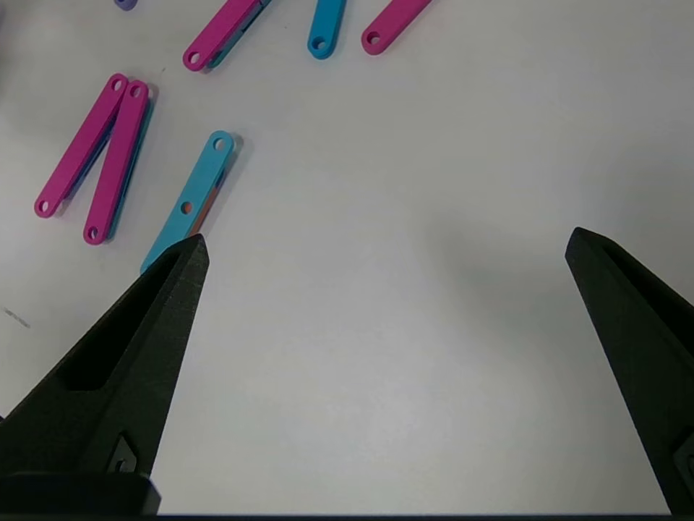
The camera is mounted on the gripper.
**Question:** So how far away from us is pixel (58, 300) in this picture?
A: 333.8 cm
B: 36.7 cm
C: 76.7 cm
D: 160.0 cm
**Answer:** B

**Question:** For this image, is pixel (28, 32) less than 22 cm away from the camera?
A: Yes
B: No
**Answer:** B

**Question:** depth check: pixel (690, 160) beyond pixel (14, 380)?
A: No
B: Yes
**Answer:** A

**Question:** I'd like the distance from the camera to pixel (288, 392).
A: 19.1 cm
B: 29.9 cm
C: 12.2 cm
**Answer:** B

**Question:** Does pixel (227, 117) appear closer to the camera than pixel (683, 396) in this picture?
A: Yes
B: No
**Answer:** B

